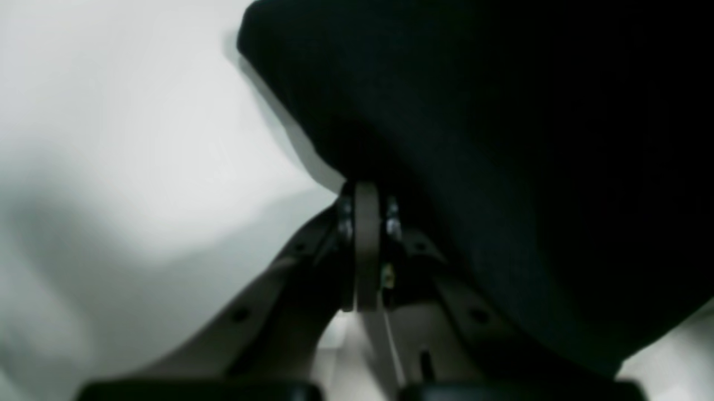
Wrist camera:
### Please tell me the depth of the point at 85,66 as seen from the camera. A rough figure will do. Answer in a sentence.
The distance between the lens and the point at 85,66 is 130 mm.

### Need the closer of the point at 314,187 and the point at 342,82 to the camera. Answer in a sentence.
Between the point at 314,187 and the point at 342,82, the lens is nearest to the point at 342,82.

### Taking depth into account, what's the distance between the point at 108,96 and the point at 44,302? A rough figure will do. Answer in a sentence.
The actual distance between the point at 108,96 and the point at 44,302 is close to 90 mm.

